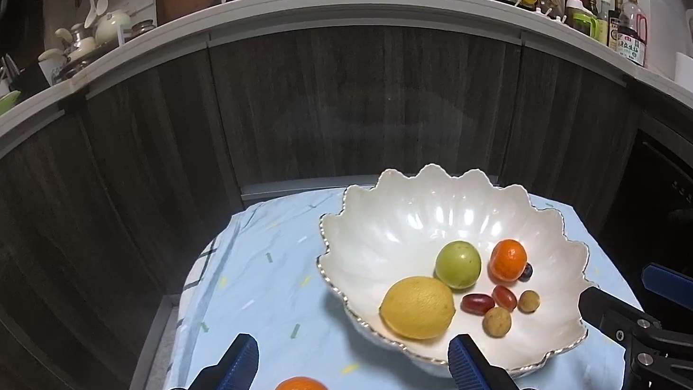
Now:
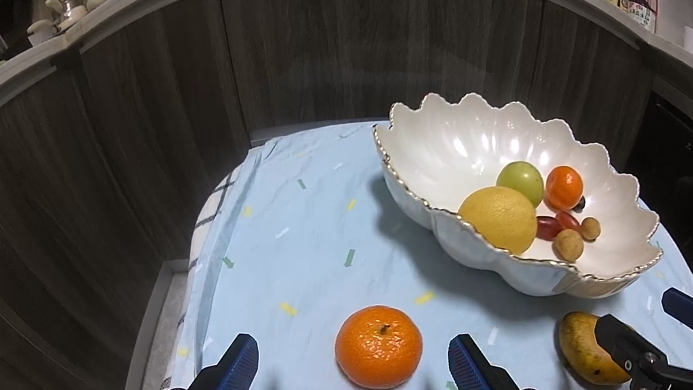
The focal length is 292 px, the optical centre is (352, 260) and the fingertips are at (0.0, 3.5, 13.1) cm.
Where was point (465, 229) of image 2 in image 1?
[364, 331]
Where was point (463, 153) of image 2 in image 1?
[418, 226]
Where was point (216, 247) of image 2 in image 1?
[196, 313]
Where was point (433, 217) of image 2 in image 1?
[347, 314]
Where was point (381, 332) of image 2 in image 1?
out of view
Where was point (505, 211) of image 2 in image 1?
[417, 303]
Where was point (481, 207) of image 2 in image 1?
[397, 298]
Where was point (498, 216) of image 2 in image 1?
[411, 308]
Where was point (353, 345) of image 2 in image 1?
out of view
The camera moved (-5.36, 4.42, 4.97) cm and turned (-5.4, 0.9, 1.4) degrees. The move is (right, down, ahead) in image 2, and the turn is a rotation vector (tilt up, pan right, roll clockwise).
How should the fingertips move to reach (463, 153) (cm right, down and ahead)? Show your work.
Same point in image 1: (418, 226)
Lens distortion: too large to triangulate
Depth ~ 29.8 cm
Right of the camera ~ 12.6 cm
Down from the camera ~ -12.1 cm
From the fingertips = (right, down, depth) - fingertips = (12.6, -12.1, 29.8) - (0.0, 3.5, 13.1) = (12.6, -15.6, 16.7) cm
Would the fingertips close on that exact spot? no
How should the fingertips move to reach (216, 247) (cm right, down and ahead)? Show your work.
Same point in image 1: (196, 313)
Lens distortion: too large to triangulate
Depth ~ 21.7 cm
Right of the camera ~ -11.0 cm
Down from the camera ~ -1.0 cm
From the fingertips = (right, down, depth) - fingertips = (-11.0, -1.0, 21.7) - (0.0, 3.5, 13.1) = (-11.0, -4.5, 8.6) cm
Would the fingertips close on that exact spot? no
